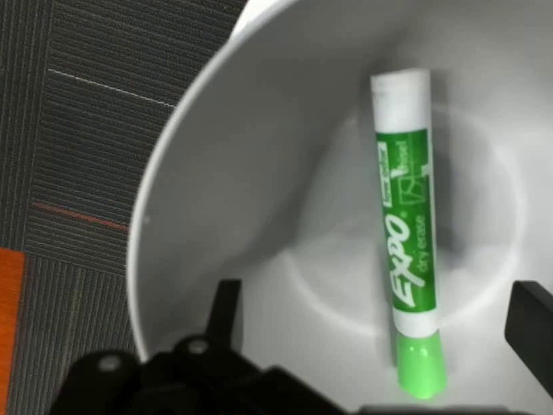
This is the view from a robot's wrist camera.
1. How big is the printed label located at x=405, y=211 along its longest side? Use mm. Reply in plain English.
From one end to the other, the printed label located at x=405, y=211 is roughly 63 millimeters.
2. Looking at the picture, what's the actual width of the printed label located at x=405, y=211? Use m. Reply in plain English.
The width of the printed label located at x=405, y=211 is 0.015 meters.
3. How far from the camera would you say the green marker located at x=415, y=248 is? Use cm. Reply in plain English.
From the lens, the green marker located at x=415, y=248 is about 16.6 centimeters away.
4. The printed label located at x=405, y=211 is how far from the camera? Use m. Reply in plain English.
The depth of the printed label located at x=405, y=211 is 0.163 meters.
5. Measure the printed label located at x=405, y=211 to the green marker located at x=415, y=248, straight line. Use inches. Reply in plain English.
In the real scene, the printed label located at x=405, y=211 and the green marker located at x=415, y=248 are separated by 0.5 inches, point to point.
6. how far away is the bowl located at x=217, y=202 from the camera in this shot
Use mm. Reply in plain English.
In camera coordinates, the bowl located at x=217, y=202 has a depth of 155 millimeters.
